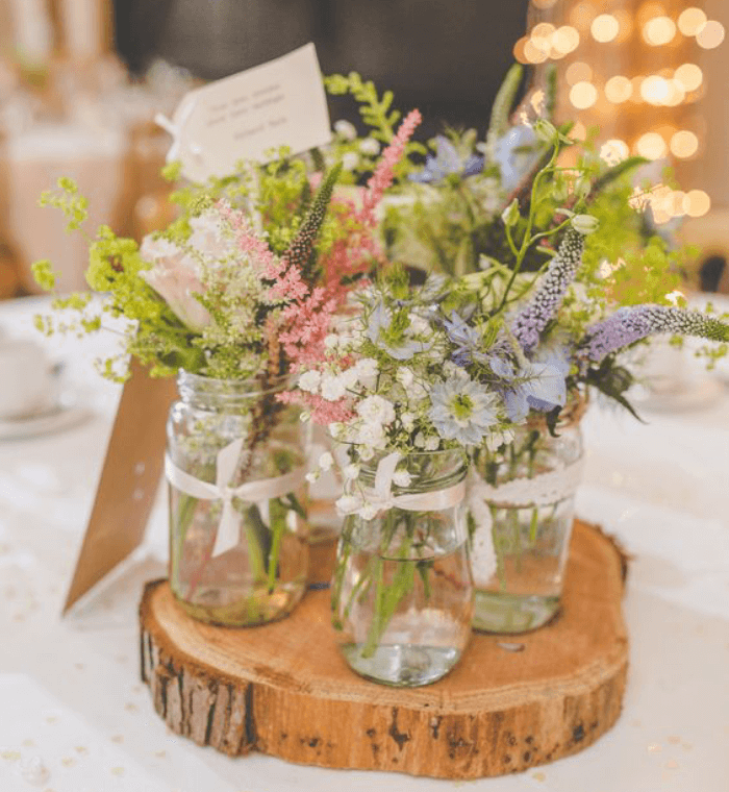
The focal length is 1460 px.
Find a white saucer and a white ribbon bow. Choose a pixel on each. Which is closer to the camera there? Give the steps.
White saucer: at (679, 397), depth ≈ 120.1 cm
White ribbon bow: at (232, 492), depth ≈ 80.8 cm
Comparison: 80.8 < 120.1
Answer: white ribbon bow
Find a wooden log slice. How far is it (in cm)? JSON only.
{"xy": [395, 722], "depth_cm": 76.4}
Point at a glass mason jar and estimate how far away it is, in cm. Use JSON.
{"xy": [236, 500], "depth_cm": 81.2}
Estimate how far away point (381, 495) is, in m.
0.74
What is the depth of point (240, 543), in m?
0.83
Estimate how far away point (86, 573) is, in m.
0.90
